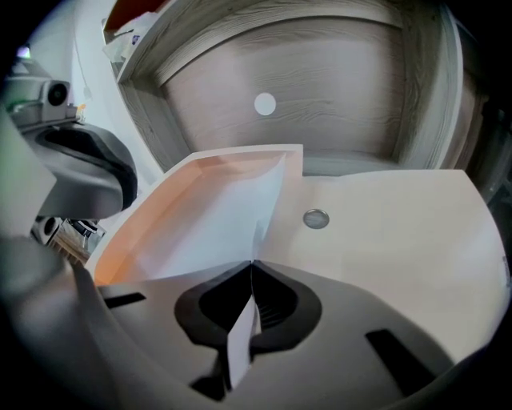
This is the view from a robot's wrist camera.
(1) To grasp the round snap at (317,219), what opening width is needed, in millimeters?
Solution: 30 mm
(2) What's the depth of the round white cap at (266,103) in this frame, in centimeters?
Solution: 22.2 cm
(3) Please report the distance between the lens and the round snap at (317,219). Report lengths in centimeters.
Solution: 12.7 cm
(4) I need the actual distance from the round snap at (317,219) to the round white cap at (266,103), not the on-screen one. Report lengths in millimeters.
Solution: 260 mm
